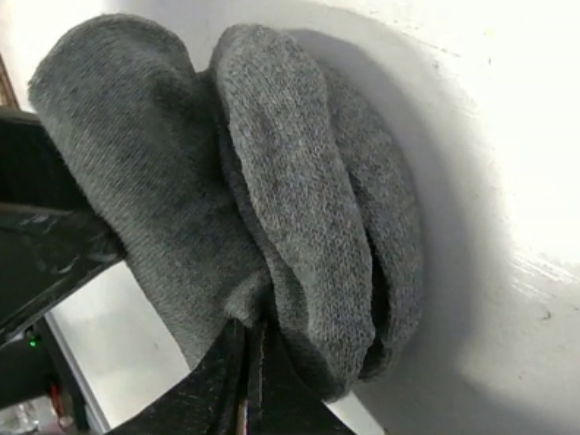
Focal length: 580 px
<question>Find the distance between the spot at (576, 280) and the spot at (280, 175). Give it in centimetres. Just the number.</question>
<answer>5.1</answer>
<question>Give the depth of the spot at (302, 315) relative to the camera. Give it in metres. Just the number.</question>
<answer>0.117</answer>
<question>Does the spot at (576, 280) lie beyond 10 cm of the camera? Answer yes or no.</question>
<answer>no</answer>
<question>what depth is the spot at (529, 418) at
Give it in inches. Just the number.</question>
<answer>3.8</answer>
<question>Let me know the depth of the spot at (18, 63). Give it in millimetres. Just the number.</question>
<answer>394</answer>
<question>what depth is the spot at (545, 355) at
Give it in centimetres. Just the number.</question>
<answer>9.2</answer>
